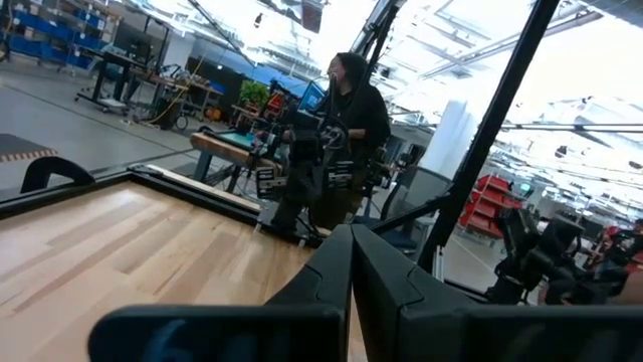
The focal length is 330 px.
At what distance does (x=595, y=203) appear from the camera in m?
4.956

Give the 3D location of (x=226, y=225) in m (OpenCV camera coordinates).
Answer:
(-0.211, 0.091, 0.708)

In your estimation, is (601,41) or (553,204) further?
(553,204)

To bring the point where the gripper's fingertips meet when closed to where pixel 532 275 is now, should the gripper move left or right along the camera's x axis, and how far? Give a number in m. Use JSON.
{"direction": "right", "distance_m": 0.509}

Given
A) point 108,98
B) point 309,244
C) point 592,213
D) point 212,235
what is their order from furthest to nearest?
point 108,98, point 592,213, point 309,244, point 212,235

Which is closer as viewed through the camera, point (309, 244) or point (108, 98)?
point (309, 244)

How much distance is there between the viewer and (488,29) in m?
4.060

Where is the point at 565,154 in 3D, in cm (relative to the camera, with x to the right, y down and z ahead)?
(369.8, -45.0, 493.2)

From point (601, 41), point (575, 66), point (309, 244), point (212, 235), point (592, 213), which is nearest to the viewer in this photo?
point (212, 235)

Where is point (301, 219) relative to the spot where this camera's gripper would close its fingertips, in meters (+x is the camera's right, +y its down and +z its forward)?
(-0.064, 0.070, 0.698)

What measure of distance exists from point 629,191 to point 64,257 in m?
6.541

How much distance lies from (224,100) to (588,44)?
4.870 m

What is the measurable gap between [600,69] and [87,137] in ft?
19.603

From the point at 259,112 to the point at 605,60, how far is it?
374.8 centimetres

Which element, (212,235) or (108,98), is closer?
(212,235)

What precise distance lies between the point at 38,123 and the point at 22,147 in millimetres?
978

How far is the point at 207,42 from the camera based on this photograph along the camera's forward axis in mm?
5352

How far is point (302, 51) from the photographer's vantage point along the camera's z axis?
5.330 m

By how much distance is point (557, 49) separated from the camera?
11.933 ft

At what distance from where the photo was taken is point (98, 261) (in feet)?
1.389

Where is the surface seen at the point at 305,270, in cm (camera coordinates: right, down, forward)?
(-0.4, 1.9, 7.1)

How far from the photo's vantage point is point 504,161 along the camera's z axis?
5.195m

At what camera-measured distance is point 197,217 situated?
68.3 cm

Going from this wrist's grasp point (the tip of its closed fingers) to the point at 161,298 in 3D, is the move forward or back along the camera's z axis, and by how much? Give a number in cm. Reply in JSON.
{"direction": "forward", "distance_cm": 29.6}

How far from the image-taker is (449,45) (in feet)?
15.695

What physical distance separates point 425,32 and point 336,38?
1.372 metres

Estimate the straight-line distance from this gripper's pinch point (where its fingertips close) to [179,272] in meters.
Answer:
0.441
